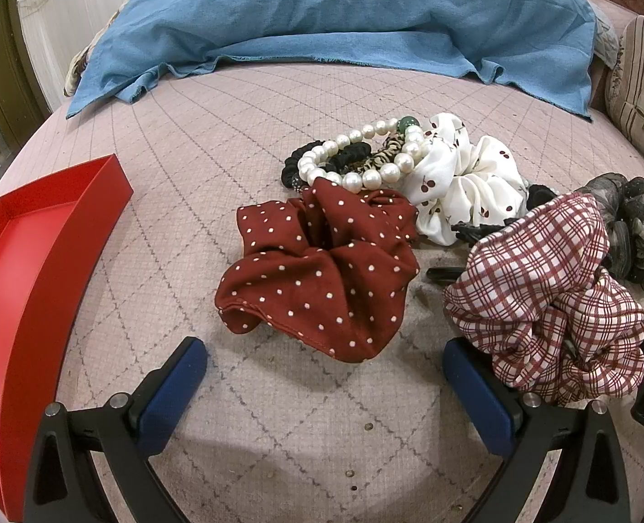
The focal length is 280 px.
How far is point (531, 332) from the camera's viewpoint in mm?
68

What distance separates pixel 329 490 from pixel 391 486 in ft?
0.07

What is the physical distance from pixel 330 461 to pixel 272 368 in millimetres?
42

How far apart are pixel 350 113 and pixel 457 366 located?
203 millimetres

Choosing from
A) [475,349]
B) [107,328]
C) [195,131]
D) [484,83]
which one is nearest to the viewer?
[475,349]

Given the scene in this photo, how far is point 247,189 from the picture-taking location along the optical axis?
0.515ft

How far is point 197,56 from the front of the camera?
324 millimetres

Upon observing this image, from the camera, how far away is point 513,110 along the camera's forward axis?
233mm

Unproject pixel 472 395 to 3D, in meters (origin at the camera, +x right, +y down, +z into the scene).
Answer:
(0.050, 0.045, 0.075)

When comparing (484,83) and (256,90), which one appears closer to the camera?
(256,90)

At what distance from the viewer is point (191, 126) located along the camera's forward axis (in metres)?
0.21

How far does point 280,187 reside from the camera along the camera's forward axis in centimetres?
15.6

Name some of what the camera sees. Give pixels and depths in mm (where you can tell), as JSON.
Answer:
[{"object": "blue cloth", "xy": [329, 13]}, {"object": "pink quilted bed cover", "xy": [247, 136], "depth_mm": 192}, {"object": "black scrunchie", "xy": [351, 154], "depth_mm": 137}, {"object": "red tray", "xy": [33, 245]}, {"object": "white cherry-print scrunchie", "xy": [461, 177], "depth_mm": 116}, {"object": "red plaid scrunchie", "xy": [547, 300], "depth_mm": 62}]

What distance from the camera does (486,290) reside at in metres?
0.07

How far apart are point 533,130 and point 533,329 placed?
26.6 cm

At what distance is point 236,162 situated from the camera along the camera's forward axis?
17.3 cm

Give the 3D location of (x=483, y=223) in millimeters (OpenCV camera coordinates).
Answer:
(76, -18, 114)

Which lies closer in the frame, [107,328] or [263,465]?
[263,465]
